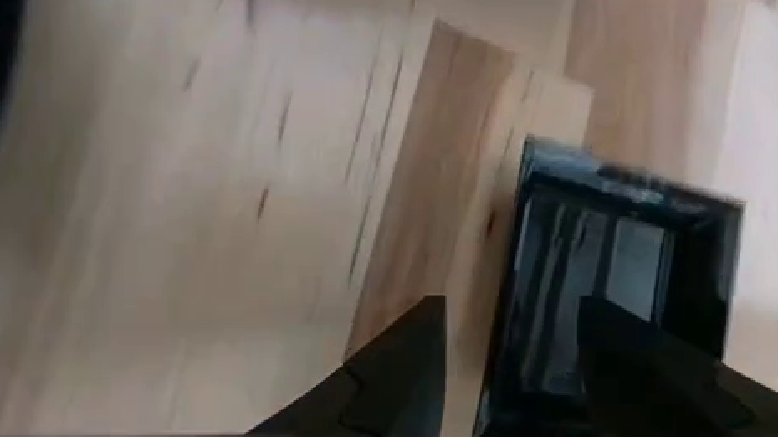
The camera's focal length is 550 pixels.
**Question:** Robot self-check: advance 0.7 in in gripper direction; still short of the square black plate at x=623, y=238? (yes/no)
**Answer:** yes

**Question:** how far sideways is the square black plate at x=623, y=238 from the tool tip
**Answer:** About 2.8 cm right.

